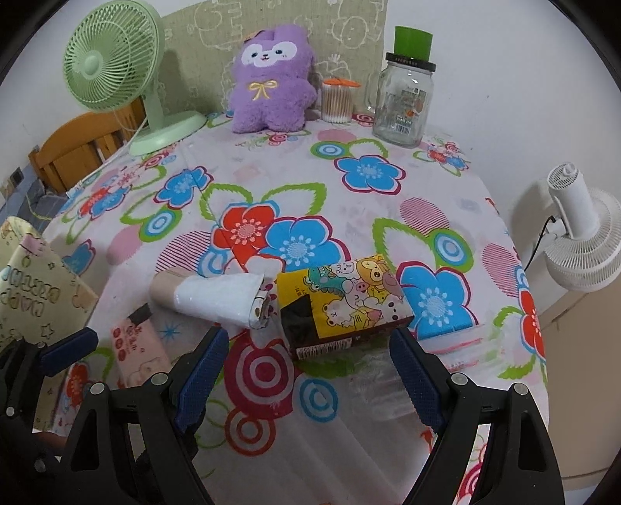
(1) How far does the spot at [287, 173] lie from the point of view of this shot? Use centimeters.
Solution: 25.2 cm
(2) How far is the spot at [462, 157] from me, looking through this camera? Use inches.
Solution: 12.1 in
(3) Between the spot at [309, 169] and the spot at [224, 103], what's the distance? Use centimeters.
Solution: 34.6 cm
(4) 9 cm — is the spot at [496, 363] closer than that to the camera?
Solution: nope
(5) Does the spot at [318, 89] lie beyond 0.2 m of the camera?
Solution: yep
